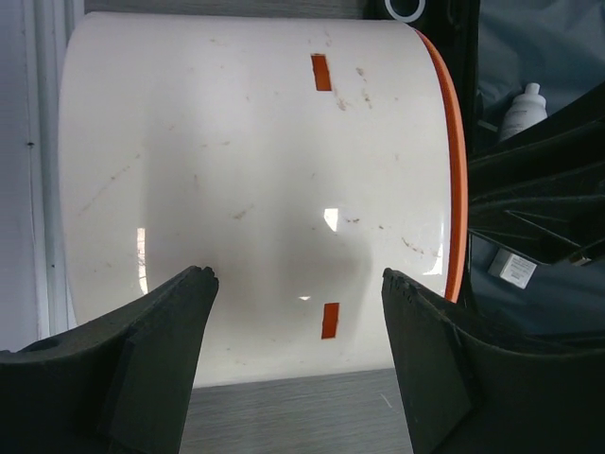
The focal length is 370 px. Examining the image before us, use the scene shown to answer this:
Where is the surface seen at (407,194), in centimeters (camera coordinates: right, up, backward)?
(4.6, 1.5, -16.5)

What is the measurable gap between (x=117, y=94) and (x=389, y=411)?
44.8 cm

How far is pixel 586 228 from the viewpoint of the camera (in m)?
0.201

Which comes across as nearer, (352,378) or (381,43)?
(381,43)

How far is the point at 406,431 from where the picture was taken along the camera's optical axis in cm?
45.6

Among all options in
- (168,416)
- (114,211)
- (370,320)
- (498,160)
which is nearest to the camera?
(168,416)

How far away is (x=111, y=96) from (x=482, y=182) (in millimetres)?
202

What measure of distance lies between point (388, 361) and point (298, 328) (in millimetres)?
60

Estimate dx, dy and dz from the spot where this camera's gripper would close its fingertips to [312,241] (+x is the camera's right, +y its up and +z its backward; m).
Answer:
(0.007, 0.013, -0.010)

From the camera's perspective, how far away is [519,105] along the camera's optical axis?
412 millimetres

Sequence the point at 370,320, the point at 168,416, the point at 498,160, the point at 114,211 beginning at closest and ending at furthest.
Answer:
the point at 168,416
the point at 114,211
the point at 370,320
the point at 498,160

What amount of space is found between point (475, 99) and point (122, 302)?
1.041ft

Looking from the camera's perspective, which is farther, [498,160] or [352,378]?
[352,378]

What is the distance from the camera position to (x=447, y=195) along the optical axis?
0.555ft

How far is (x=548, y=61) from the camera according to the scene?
17.81 inches

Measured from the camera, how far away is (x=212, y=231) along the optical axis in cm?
15.1

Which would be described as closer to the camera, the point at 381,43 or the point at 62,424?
the point at 62,424

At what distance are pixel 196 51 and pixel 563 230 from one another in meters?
0.215

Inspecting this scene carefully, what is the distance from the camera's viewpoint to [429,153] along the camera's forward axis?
166 mm

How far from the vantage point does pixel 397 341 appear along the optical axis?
4.97 inches

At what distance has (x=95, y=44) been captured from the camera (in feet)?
0.510

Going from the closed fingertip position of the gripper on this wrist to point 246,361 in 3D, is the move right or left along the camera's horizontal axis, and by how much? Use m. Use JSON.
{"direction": "left", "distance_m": 0.023}

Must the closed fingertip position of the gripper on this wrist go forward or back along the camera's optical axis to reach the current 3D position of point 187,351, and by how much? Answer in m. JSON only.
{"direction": "back", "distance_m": 0.029}

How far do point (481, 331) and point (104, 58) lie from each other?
16.9cm

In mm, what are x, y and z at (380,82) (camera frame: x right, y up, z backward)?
(35, 66, -167)

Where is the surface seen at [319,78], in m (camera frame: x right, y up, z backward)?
(0.007, 0.067, -0.163)

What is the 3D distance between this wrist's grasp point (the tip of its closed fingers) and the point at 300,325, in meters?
0.032
